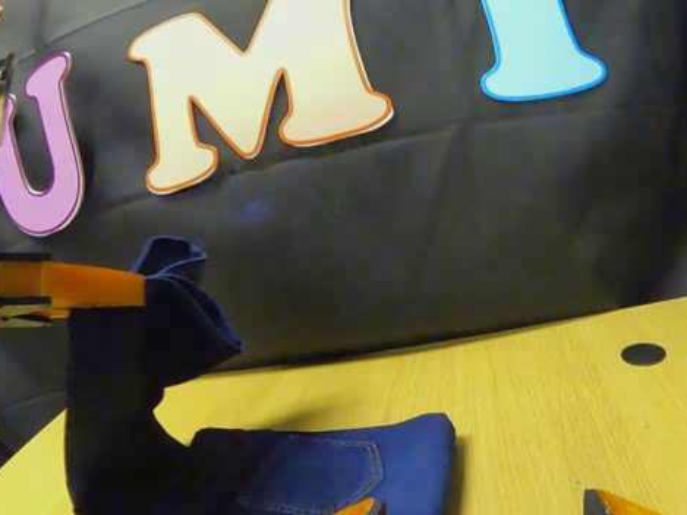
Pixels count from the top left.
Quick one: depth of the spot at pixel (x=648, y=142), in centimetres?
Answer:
I'd estimate 52.9 centimetres.
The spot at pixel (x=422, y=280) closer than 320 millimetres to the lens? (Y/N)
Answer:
N
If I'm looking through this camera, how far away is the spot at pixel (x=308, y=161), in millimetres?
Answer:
I'd say 646 millimetres.
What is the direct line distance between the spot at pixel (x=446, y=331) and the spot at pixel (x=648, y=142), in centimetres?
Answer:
43.6 centimetres
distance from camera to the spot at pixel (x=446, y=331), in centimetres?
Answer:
The camera is 68.3 centimetres from the spot at pixel (x=446, y=331).
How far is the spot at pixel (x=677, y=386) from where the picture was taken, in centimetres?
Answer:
37.9 centimetres, roughly.
